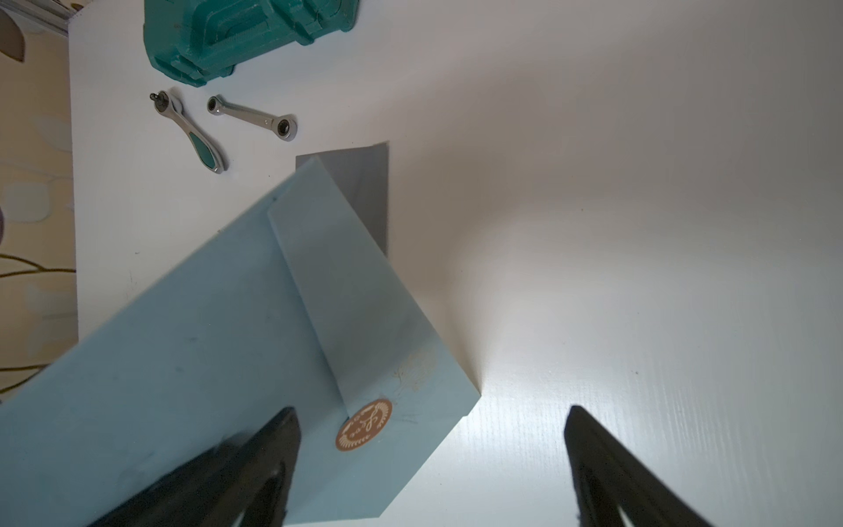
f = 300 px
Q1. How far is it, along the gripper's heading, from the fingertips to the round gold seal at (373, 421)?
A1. 0.033 meters forward.

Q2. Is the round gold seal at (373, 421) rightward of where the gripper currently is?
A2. No

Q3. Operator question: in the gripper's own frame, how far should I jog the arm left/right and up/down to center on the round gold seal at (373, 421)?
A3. 0.028 meters left / 0.043 meters down.

